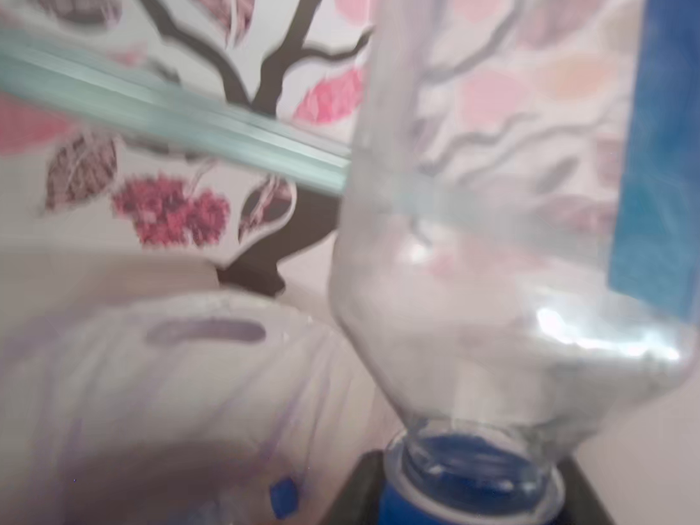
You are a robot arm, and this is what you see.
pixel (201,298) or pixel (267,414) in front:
pixel (201,298)
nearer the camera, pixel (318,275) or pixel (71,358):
pixel (71,358)
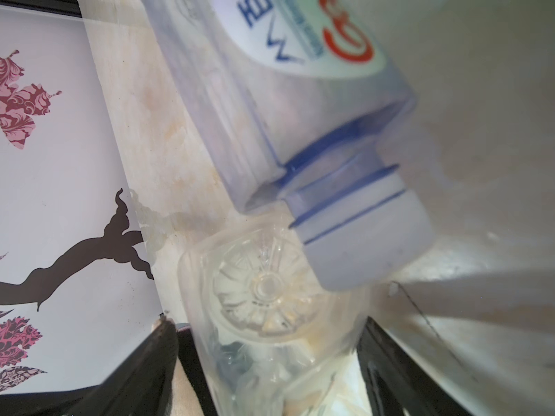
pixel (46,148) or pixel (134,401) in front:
pixel (134,401)
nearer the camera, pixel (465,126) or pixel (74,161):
pixel (465,126)
